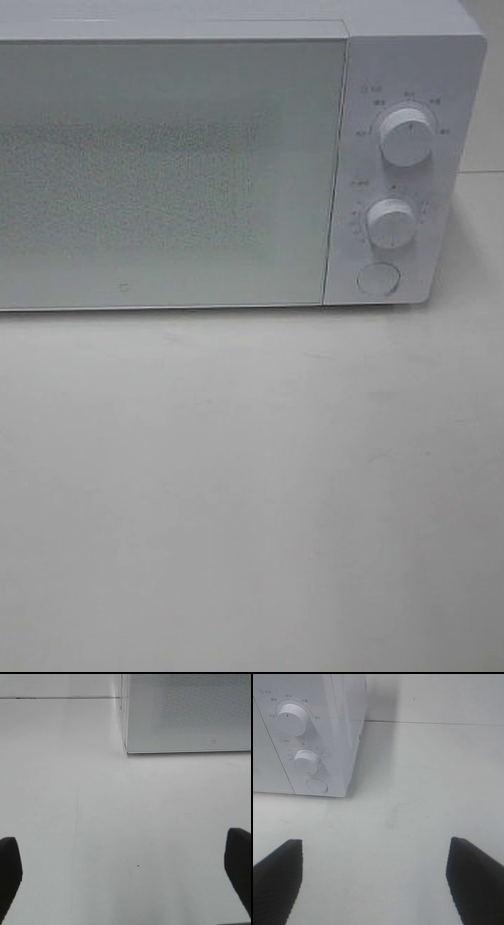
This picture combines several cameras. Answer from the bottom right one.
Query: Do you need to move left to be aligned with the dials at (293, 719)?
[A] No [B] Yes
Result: [B] Yes
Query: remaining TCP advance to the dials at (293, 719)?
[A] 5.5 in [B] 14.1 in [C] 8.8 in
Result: [C] 8.8 in
